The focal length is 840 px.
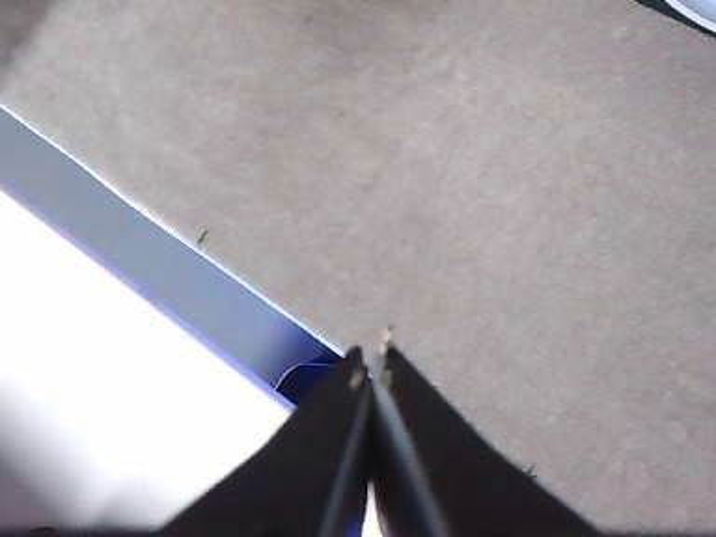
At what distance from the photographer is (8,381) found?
0.509 metres

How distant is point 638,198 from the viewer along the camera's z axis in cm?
39.9

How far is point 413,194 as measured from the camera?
44.2cm

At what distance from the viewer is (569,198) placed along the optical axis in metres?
0.411

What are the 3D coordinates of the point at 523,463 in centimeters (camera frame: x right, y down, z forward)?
(7.6, 9.0, 39.6)

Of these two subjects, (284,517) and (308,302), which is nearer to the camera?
(284,517)

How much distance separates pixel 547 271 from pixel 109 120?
289 millimetres

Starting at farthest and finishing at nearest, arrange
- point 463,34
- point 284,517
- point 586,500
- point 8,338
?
point 8,338 > point 463,34 > point 586,500 > point 284,517

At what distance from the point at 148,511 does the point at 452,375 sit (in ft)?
0.594

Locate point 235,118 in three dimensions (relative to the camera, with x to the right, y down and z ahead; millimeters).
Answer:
(-72, -89, 491)

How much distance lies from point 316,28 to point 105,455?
26.9cm

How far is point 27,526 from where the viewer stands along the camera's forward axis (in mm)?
480

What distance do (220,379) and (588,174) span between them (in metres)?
0.226

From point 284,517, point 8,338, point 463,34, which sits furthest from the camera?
point 8,338

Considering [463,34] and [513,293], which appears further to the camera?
[463,34]

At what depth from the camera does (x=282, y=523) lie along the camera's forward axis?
82mm

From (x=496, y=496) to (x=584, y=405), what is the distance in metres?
0.319

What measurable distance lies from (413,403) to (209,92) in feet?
1.387

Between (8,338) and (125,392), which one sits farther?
(8,338)

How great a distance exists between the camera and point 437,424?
10.3cm

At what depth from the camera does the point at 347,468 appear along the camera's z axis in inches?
3.88

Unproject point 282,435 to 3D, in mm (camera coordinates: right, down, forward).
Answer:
(-9, 19, 100)

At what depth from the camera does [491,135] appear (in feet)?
1.418
